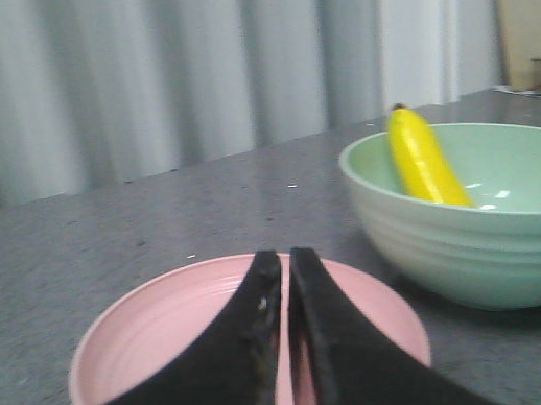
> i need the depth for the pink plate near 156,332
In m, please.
0.35
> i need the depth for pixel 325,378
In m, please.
0.07
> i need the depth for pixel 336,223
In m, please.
0.51
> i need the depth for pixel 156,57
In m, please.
0.67
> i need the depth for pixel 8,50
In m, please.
0.60
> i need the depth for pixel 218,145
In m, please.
0.77
